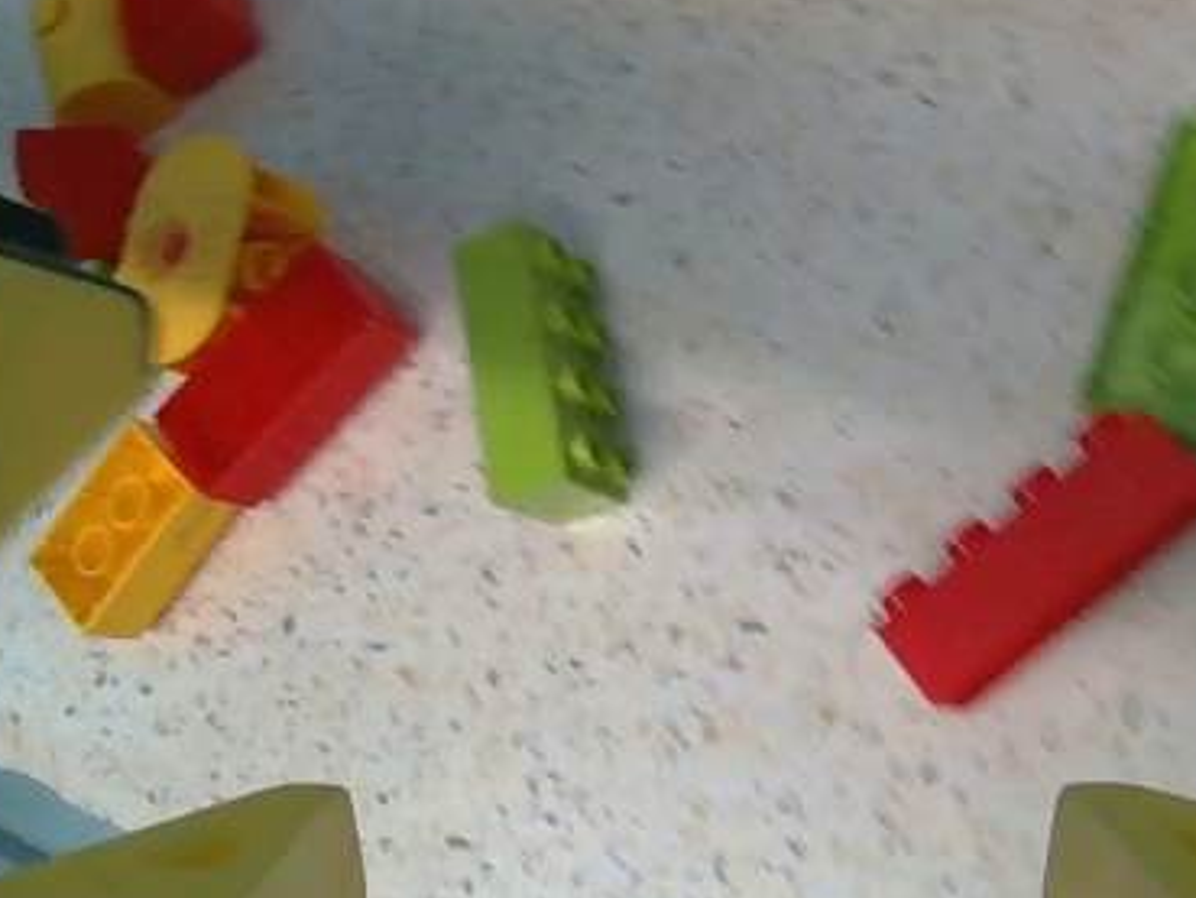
Operator: The long red brick length (cm)? Round it. Tell me briefly.
Robot: 6cm or so.
Operator: How wide does the long red brick measure (cm)? Round it. Tell me briefly.
Robot: 2cm, roughly.
